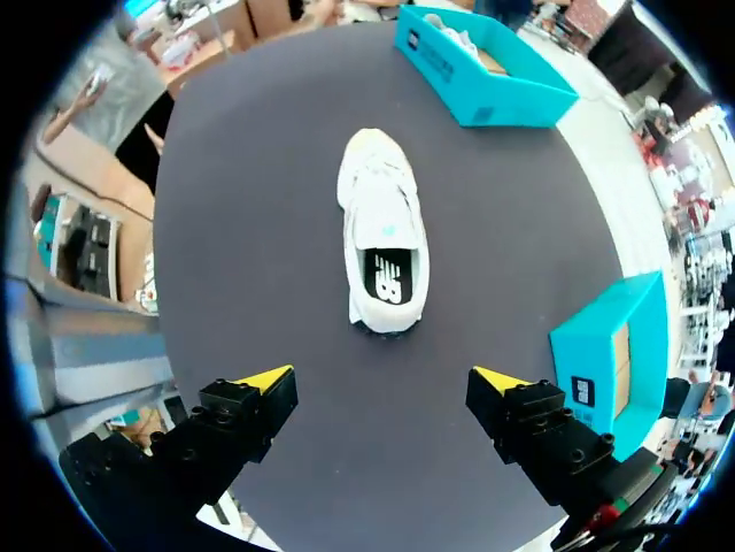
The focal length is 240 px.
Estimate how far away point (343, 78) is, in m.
0.38
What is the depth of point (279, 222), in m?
0.33
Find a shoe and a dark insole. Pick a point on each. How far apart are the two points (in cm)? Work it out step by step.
Shoe: at (386, 252), depth ≈ 25.3 cm
Dark insole: at (388, 278), depth ≈ 25.0 cm
Gap in the image plane ≈ 2.8 cm
Depth gap = 25.3 − 25.0 = 0.3 cm
Total distance = √(gap in the image plane² + depth gap²) = √(2.8² + 0.3²) = 2.8 cm
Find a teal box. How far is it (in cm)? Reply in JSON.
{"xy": [488, 98], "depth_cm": 29.7}
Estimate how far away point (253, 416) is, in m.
0.07
